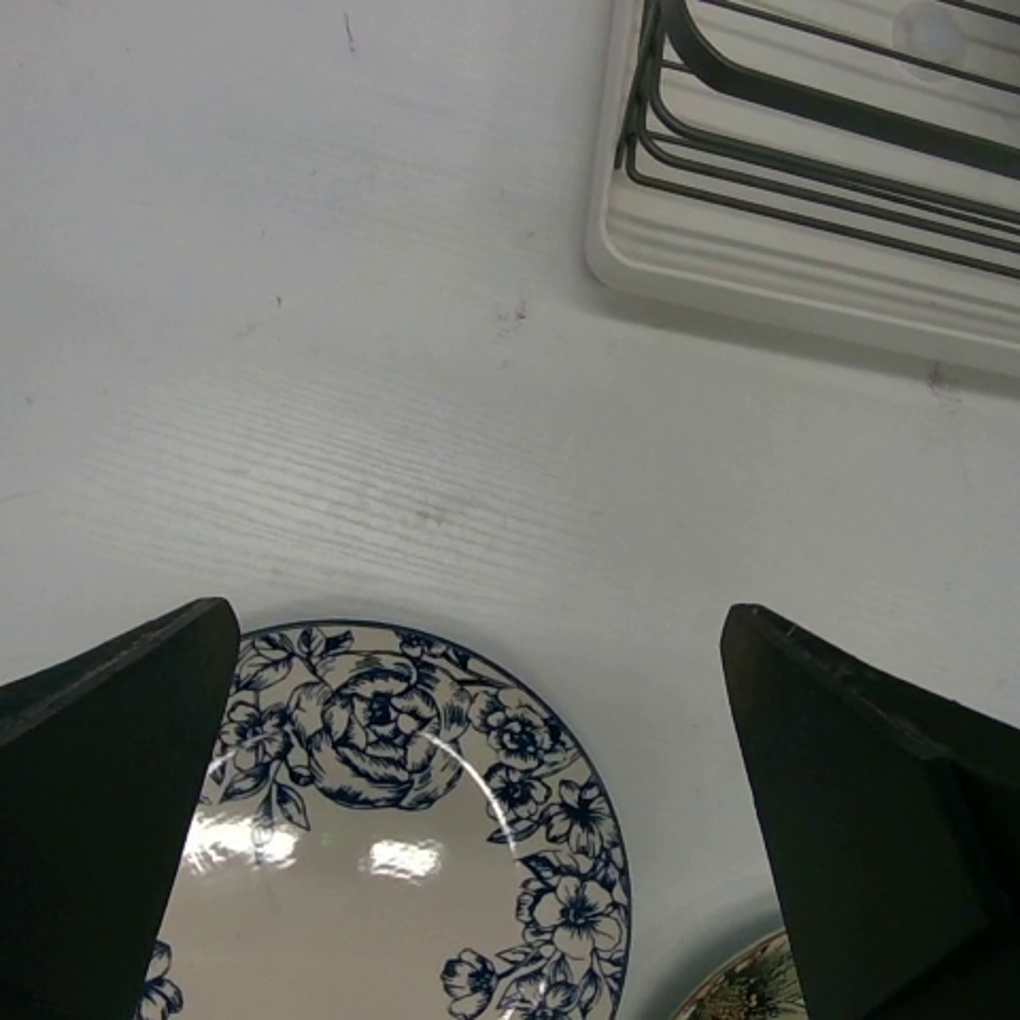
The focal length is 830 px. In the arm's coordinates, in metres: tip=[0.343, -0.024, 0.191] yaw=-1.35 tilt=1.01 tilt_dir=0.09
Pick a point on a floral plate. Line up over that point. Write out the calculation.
Floral plate: at (402, 851)
Spot straight below the gripper: (407, 618)
Offset right in the picture: about -0.001 m
Offset up in the picture: about -0.086 m
Picture right, in the arm's axes = (cos(yaw), sin(yaw)) = (cos(-1.35), sin(-1.35)) = (0.219, -0.976)
Picture up, in the arm's axes = (-sin(yaw), cos(yaw)) = (0.976, 0.219)
Move = offset right * picture right + offset up * picture up = -0.001 * (0.219, -0.976) + (-0.086) * (0.976, 0.219) = (-0.084, -0.018) m
Target = tip + move = (0.343, -0.024) + (-0.084, -0.018) = (0.259, -0.042) m
Length of the move = sqrt((-0.084)^2 + (-0.018)^2) = 0.086 m
Lined up before the move (within 0.02 m)? 0.086 >= 0.02, so no
